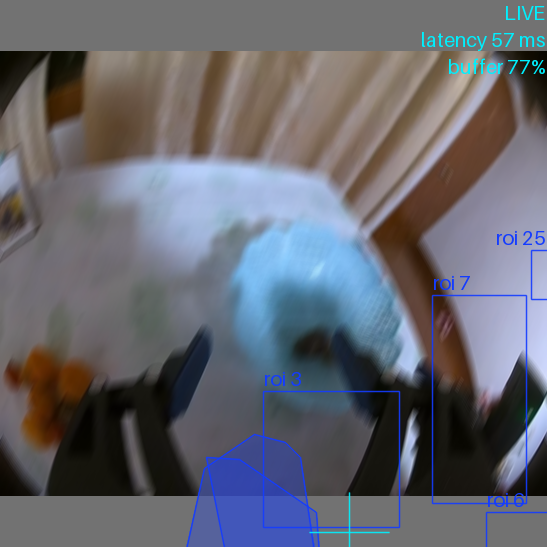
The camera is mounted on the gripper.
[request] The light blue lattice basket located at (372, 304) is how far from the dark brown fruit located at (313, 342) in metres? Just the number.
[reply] 0.116
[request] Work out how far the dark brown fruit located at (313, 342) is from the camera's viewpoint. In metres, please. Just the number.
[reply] 0.202
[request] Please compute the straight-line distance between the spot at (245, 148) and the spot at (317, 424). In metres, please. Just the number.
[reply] 0.670
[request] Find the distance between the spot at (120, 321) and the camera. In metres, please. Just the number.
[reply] 0.172
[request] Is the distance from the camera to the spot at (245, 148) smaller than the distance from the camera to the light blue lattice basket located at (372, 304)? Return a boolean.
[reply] False
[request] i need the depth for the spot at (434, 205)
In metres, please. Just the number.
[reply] 1.364
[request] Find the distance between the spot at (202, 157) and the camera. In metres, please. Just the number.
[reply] 0.491
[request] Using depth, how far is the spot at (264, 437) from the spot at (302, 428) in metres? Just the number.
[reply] 0.042
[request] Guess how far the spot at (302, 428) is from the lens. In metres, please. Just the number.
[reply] 0.180
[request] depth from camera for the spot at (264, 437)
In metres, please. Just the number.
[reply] 0.165
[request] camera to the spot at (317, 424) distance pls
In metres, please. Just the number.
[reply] 0.186
